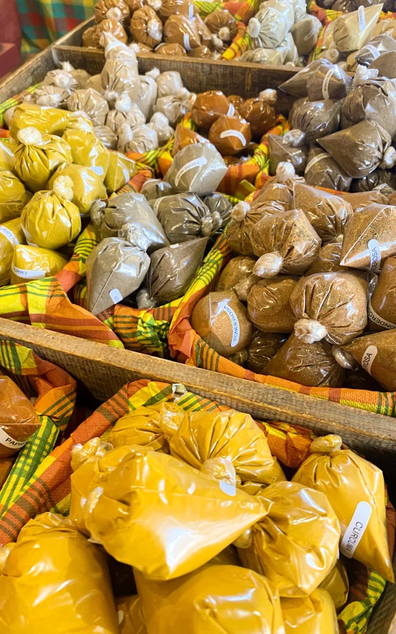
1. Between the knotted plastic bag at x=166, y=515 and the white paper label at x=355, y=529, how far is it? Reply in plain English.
I'd say 6.3 inches.
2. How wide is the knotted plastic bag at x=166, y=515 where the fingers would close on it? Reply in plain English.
About 2.9 inches across.
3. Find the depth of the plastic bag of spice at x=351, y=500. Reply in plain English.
The camera is 14.8 inches from the plastic bag of spice at x=351, y=500.
